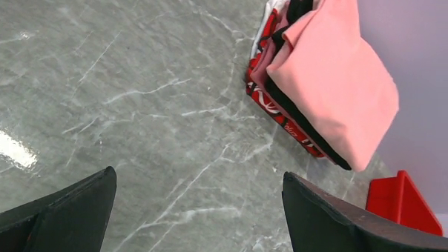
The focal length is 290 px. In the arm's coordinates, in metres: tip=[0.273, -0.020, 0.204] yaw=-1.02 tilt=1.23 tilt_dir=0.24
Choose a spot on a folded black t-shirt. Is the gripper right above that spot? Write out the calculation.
Folded black t-shirt: at (300, 118)
Spot straight below the gripper: (81, 192)
Error right in the picture ≈ 0.301 m
Error up in the picture ≈ 0.127 m
Picture right, in the arm's axes = (cos(yaw), sin(yaw)) = (cos(-1.02), sin(-1.02)) = (0.523, -0.852)
Picture up, in the arm's axes = (-sin(yaw), cos(yaw)) = (0.852, 0.523)
Move = error right × picture right + error up × picture up = 0.301 × (0.523, -0.852) + 0.127 × (0.852, 0.523) = (0.266, -0.190) m
Target = tip + move = (0.273, -0.020) + (0.266, -0.190) = (0.539, -0.210) m
Length of the move = √(0.266² + (-0.190)²) = 0.327 m
Lined up (within 0.02 m)? 0.327 ≥ 0.02, so no
